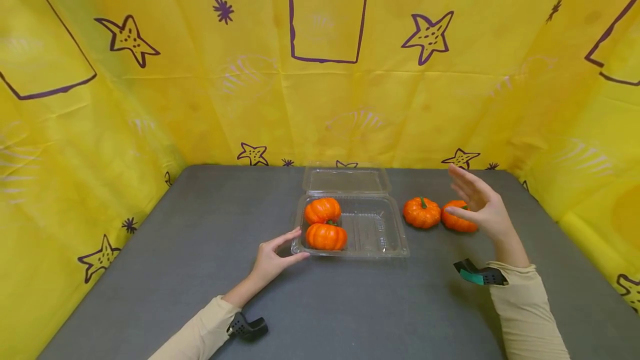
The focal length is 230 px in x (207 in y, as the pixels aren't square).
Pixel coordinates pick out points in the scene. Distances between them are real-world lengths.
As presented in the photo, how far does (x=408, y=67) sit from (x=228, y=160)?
1.903 ft

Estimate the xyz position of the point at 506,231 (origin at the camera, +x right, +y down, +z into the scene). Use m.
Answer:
(0.268, 0.086, 0.341)

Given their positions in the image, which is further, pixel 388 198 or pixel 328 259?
pixel 388 198

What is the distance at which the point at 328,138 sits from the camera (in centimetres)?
66.1

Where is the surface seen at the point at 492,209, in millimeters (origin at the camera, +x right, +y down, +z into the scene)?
(250, 50, 345)

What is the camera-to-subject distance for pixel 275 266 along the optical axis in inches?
16.67

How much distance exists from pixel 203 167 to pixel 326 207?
0.476m

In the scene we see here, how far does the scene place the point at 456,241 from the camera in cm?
52.3

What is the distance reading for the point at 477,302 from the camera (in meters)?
0.422

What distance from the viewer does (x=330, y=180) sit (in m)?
0.698

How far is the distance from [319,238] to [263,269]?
117 millimetres

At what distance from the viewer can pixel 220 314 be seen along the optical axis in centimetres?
36.3

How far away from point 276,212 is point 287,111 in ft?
0.950

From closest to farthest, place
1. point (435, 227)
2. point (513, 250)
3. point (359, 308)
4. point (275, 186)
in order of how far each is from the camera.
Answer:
point (513, 250), point (359, 308), point (435, 227), point (275, 186)

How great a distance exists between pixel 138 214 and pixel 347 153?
57.7 cm

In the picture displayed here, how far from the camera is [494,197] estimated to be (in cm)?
35.1

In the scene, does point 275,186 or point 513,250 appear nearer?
point 513,250

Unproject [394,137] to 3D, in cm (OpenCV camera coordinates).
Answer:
(19.9, -13.2, 65.5)

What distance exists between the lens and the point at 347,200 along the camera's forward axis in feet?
2.003

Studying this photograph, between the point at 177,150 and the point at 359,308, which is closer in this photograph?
the point at 359,308

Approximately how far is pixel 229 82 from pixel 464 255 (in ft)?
2.234

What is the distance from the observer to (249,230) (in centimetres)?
55.2

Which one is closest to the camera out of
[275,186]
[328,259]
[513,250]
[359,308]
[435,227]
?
[513,250]
